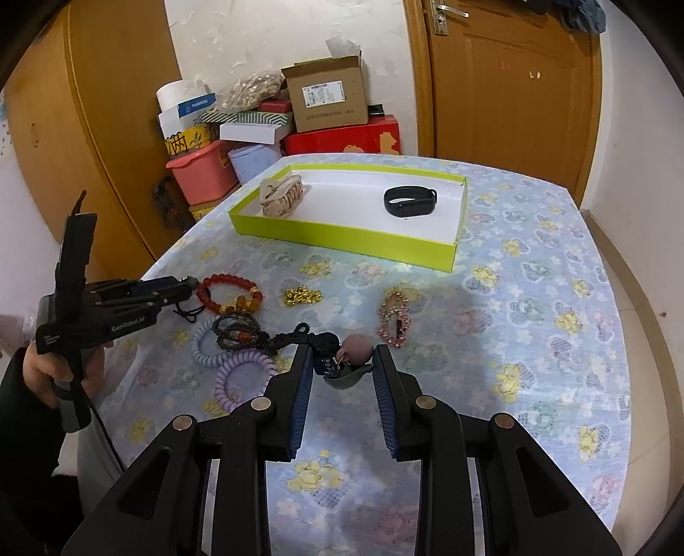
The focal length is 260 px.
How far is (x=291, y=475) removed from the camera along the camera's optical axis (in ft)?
0.44

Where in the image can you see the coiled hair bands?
(243, 372)

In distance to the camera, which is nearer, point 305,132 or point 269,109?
point 269,109

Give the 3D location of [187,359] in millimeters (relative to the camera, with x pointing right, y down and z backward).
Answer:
(-139, 66, -204)

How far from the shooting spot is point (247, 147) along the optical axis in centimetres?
74.8

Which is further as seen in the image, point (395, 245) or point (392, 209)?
point (392, 209)

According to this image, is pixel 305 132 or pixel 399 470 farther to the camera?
pixel 305 132

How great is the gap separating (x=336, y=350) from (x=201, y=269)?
0.818ft

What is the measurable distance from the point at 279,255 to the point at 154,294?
0.14 metres

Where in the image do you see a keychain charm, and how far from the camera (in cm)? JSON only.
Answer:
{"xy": [349, 364], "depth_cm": 11.5}

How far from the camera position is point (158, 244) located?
786mm

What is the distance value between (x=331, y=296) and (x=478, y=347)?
0.427 ft

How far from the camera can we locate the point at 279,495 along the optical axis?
124 mm

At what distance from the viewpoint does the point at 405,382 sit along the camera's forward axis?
0.277ft

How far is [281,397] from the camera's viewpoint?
3.06 inches

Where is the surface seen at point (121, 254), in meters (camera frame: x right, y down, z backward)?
(-0.715, -0.105, -0.634)

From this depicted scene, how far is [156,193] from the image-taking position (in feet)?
2.38

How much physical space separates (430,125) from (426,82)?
0.18 metres

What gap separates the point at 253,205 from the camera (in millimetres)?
353
